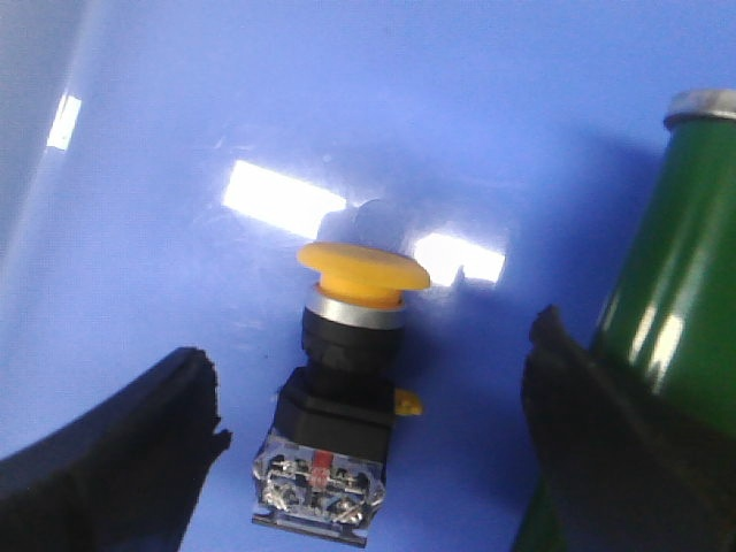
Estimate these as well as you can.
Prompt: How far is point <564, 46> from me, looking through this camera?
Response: Somewhere near 175 mm.

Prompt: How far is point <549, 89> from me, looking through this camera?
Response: Somewhere near 175 mm.

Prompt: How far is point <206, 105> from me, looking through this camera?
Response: Somewhere near 177 mm.

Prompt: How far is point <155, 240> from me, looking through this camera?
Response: Somewhere near 178 mm.

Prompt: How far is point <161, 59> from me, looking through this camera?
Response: Somewhere near 176 mm.

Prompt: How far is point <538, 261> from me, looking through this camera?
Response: Somewhere near 176 mm.

